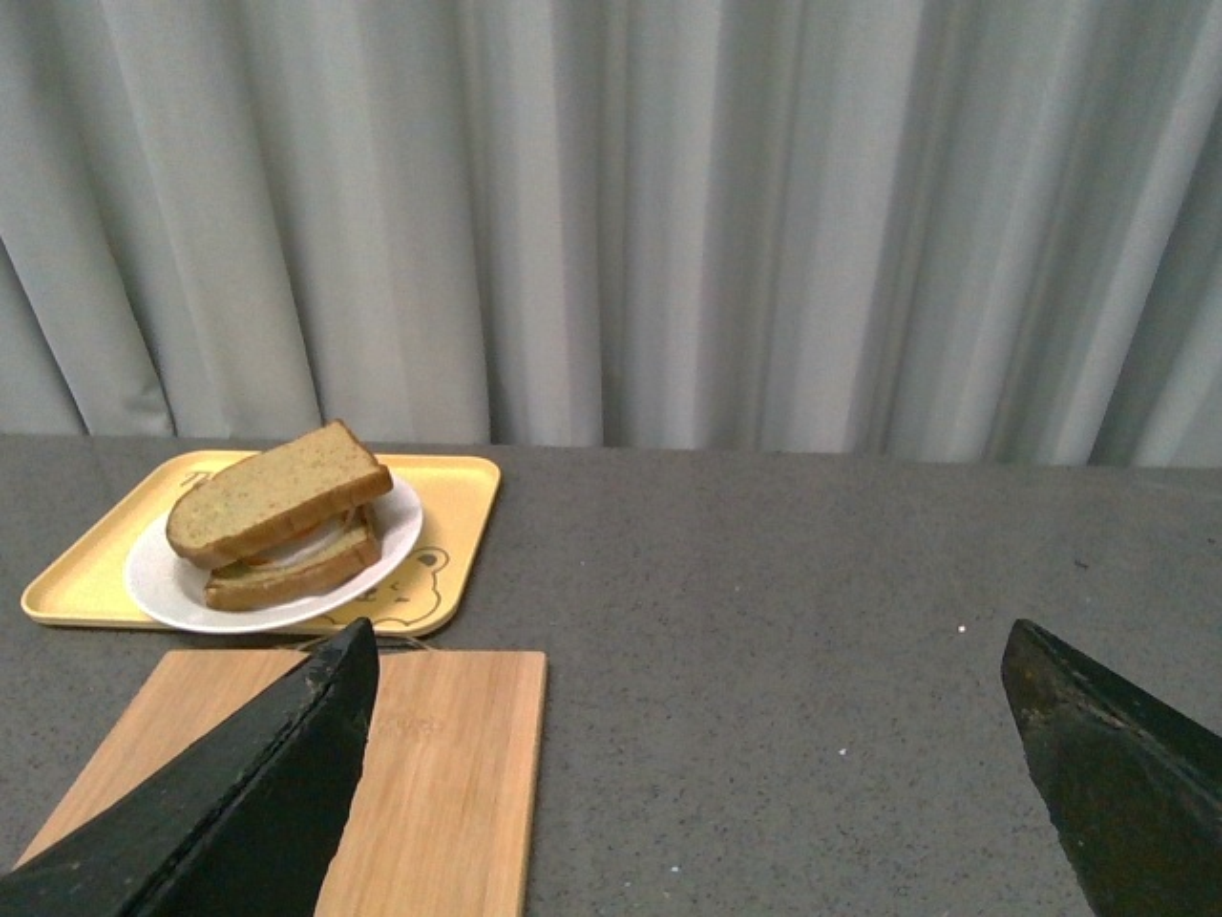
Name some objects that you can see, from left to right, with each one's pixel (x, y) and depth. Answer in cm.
- yellow tray: [84, 585], 55.2 cm
- white plate: [165, 587], 51.4 cm
- sandwich: [289, 522], 49.5 cm
- wooden cutting board: [440, 822], 36.9 cm
- gray curtain: [925, 230], 66.2 cm

